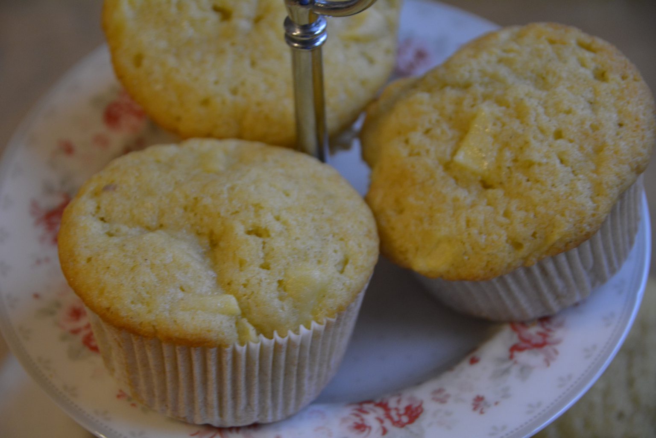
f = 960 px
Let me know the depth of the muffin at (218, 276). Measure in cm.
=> 21 cm
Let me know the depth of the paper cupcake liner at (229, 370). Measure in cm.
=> 21 cm
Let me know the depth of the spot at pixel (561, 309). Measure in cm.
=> 24 cm
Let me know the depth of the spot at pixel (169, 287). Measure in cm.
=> 21 cm
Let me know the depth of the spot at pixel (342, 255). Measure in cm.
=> 22 cm
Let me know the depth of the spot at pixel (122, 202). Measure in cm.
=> 22 cm
